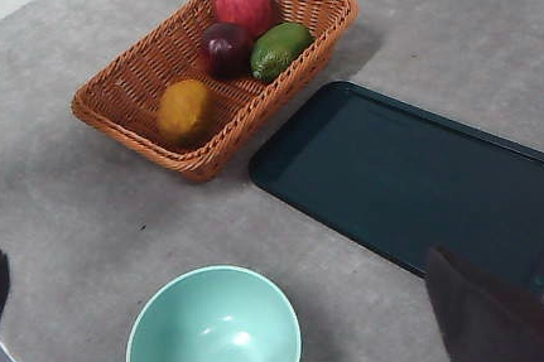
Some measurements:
> Along the gripper's pointing direction, how far is the fingertip plane from the bowl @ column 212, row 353? (Unit: mm)
The forward offset of the bowl from the gripper's fingertips along the approach axis is 234 millimeters.
> How far left/right must the TCP travel to sit in line with the bowl? (Unit: mm)
The off-center distance of the bowl from the gripper centerline is 4 millimeters to the left.
